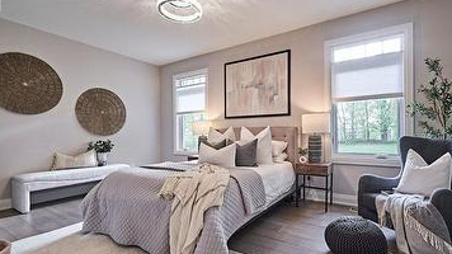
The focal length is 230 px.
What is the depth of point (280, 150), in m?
3.574
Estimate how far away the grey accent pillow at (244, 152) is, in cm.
309.1
